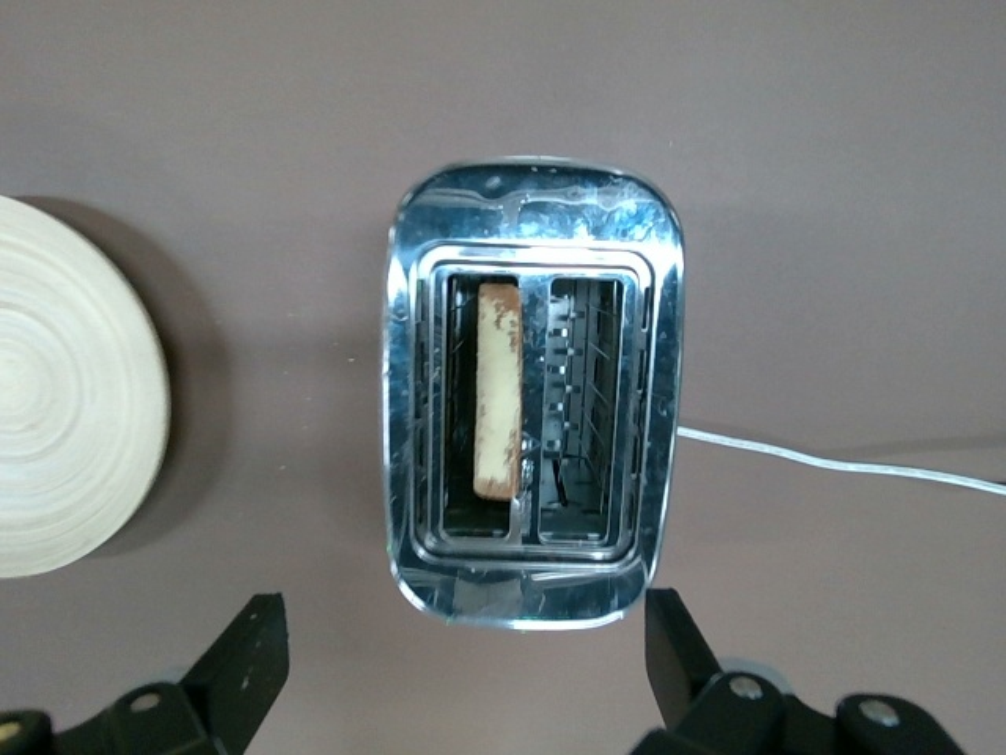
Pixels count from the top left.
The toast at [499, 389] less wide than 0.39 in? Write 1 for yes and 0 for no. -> 0
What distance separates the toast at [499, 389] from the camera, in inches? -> 10.8
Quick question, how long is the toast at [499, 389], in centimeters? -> 10.3
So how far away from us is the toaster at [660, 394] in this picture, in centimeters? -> 31.4
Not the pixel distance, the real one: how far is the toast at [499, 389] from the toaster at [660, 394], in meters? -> 0.092
